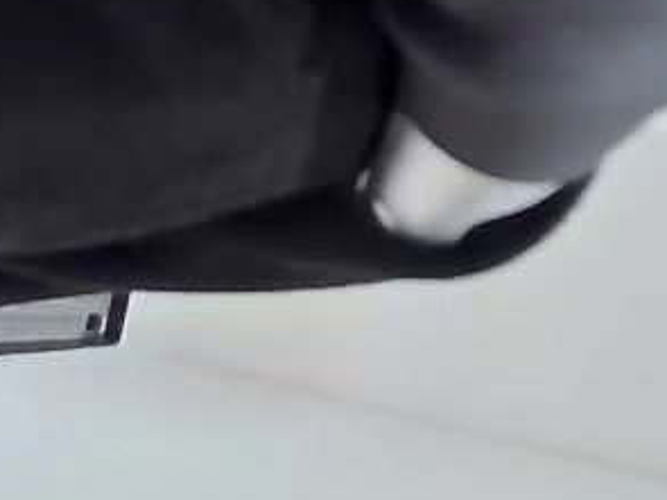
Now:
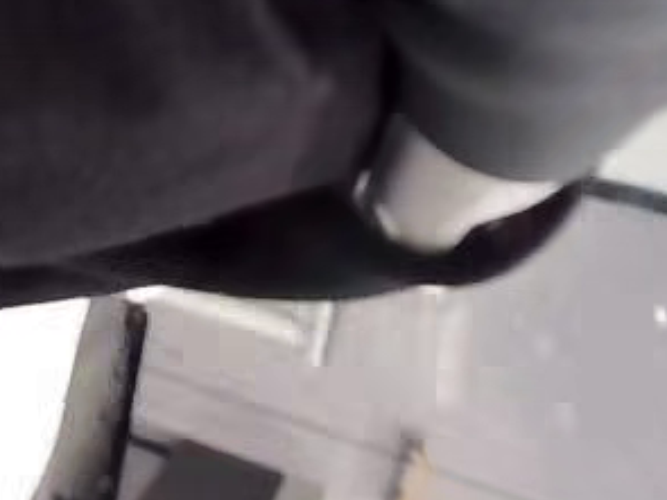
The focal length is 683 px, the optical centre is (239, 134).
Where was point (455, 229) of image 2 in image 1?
on the gripper
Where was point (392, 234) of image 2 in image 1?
on the gripper
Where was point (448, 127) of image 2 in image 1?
on the gripper
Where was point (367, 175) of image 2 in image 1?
on the gripper
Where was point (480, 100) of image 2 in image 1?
on the gripper
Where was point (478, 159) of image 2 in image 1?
on the gripper
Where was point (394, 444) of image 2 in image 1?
out of view
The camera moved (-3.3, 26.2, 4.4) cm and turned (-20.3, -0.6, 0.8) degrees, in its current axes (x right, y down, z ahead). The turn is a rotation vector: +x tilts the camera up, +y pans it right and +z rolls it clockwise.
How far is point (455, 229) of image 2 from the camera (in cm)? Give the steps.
Match in image 1: it moves with the camera, so can't triangulate
Estimated depth ≈ 7.7 cm
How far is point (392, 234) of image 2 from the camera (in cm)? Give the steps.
Match in image 1: it moves with the camera, so can't triangulate
Estimated depth ≈ 8.0 cm
